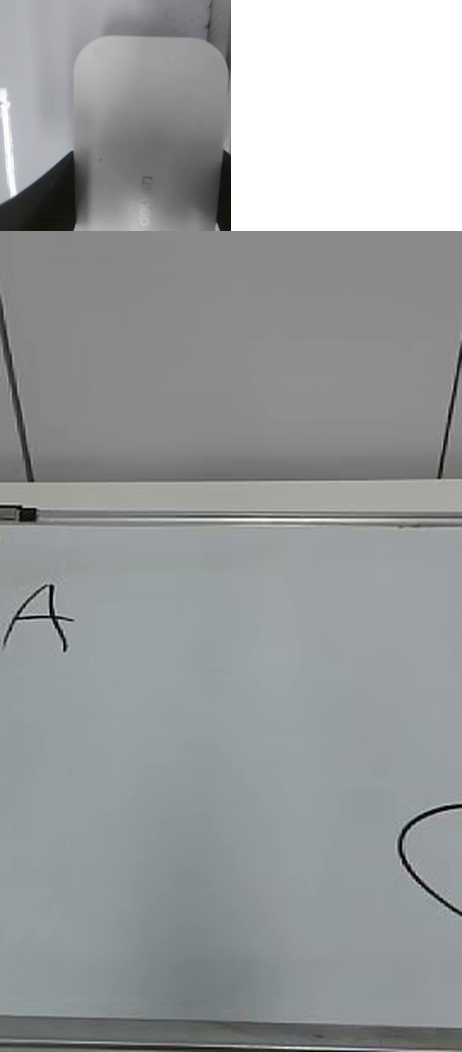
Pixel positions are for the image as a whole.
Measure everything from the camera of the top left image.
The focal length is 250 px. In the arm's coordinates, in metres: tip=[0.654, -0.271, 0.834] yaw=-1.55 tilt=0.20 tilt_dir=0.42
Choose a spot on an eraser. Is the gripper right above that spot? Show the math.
Eraser: pixel (149, 128)
Spot straight below the gripper: (145, 166)
Offset right in the image ≈ 0.003 m
Offset up in the image ≈ 0.025 m
Image right, in the arm's axes = (cos(yaw), sin(yaw)) = (cos(-1.55), sin(-1.55)) = (0.021, -1.000)
Image up, in the arm's axes = (-sin(yaw), cos(yaw)) = (1.000, 0.021)
Move = offset right * image right + offset up * image up = 0.003 * (0.021, -1.000) + 0.025 * (1.000, 0.021) = (0.025, -0.002) m
Target = tip + move = (0.654, -0.271) + (0.025, -0.002) = (0.679, -0.273) m
Length of the move = sqrt(0.025^2 + (-0.002)^2) = 0.025 m
Lined up (within 0.02 m)? 0.025 >= 0.02, so no
